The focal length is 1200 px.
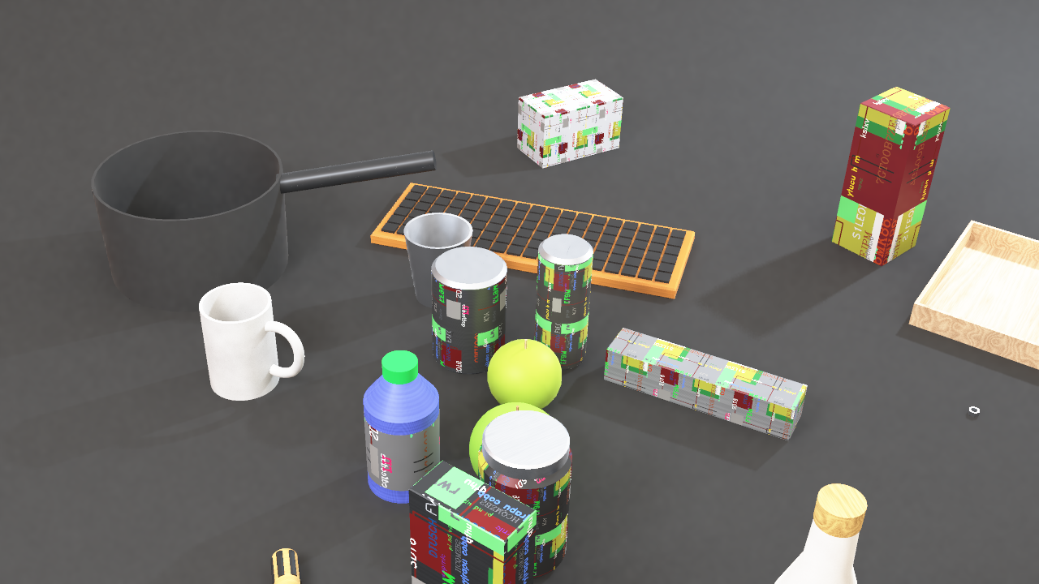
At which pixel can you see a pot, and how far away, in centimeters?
(204, 188), 141.1 centimeters

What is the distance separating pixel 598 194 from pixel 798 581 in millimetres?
804

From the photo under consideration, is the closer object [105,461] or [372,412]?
[372,412]

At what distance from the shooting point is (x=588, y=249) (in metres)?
1.153

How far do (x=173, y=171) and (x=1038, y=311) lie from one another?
98.6 centimetres

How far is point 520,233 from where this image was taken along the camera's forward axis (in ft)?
4.579

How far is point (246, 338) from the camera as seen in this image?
1.122 meters

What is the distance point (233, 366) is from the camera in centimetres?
113.7

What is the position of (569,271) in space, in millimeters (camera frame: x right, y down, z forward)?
(47, -20, 1141)

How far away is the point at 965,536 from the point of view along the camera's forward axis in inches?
40.88

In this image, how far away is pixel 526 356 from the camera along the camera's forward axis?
1.125 metres

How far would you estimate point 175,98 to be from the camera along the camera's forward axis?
1.700 m

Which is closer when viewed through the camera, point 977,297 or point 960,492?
point 960,492

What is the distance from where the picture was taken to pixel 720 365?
1163 mm

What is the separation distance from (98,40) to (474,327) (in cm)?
101.4

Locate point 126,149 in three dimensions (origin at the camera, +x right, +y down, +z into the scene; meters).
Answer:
(-0.438, -0.158, 1.336)

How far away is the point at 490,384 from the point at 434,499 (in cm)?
33.9

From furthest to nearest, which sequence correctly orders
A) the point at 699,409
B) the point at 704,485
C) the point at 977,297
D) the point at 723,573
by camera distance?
the point at 977,297, the point at 699,409, the point at 704,485, the point at 723,573
